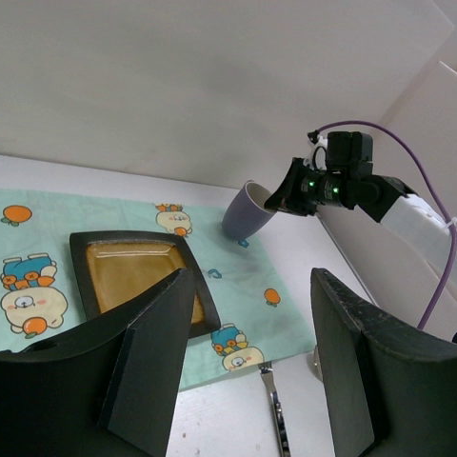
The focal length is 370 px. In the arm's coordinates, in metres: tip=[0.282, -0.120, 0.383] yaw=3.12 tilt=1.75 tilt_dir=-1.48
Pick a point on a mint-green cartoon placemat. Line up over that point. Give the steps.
Mint-green cartoon placemat: pixel (17, 288)
Going straight down, the gripper lands: below the picture
Error right in the picture ≈ -0.137 m
Error up in the picture ≈ 0.213 m
Picture right, in the arm's axes = (cos(yaw), sin(yaw)) = (cos(3.12), sin(3.12)) = (-1.000, 0.022)
Picture up, in the arm's axes = (-sin(yaw), cos(yaw)) = (-0.022, -1.000)
Move = error right × picture right + error up × picture up = -0.137 × (-1.000, 0.022) + 0.213 × (-0.022, -1.000) = (0.132, -0.216) m
Goal = tip + move = (0.282, -0.120) + (0.132, -0.216) = (0.414, -0.336) m
Length of the move = √(0.132² + (-0.216)²) = 0.253 m
Lined up before moving (within 0.02 m)? 0.253 ≥ 0.02, so no
